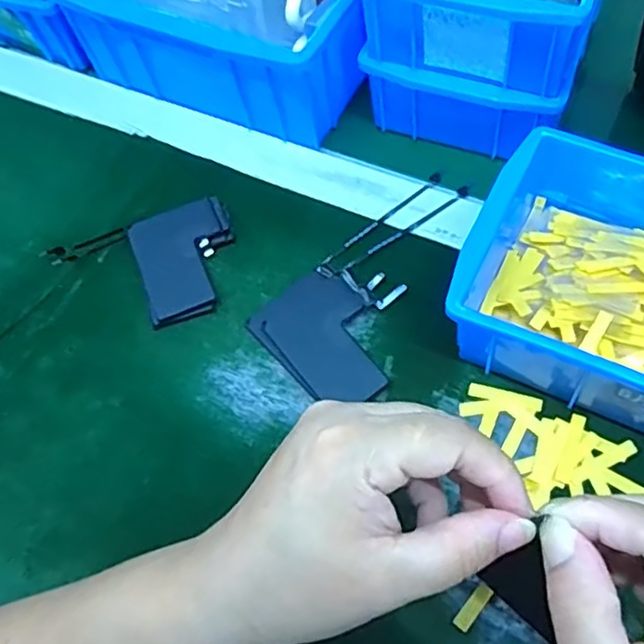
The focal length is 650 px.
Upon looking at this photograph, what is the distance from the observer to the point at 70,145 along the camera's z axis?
1.585 ft

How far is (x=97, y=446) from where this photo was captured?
0.366 m

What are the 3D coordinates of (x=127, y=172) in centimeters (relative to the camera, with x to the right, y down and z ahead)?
(-13.2, -10.4, 46.5)

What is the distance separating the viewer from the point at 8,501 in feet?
1.175

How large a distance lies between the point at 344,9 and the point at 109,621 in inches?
13.57

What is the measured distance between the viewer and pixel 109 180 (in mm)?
462

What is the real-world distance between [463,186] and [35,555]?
1.069 ft

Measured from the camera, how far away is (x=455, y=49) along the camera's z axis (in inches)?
14.69

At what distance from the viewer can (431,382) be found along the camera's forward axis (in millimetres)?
359

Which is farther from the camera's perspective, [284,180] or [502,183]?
[284,180]

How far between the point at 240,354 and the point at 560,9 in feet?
0.836

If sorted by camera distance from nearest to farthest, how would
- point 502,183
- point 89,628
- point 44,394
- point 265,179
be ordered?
point 89,628 < point 502,183 < point 44,394 < point 265,179

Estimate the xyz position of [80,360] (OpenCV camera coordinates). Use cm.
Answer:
(-13.8, 2.2, 39.3)

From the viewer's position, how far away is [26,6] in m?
0.489

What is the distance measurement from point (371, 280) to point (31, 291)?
21.0cm

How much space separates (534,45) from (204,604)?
31.6 cm

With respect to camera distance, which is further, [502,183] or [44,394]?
[44,394]

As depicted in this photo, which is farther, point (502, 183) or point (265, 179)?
point (265, 179)

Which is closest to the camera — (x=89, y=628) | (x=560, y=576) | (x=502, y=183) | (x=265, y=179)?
(x=560, y=576)

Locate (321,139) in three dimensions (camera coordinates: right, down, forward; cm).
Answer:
(0.2, -12.7, 45.0)

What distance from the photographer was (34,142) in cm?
48.8

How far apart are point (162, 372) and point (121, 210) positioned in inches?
5.03

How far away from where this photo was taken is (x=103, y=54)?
0.495m
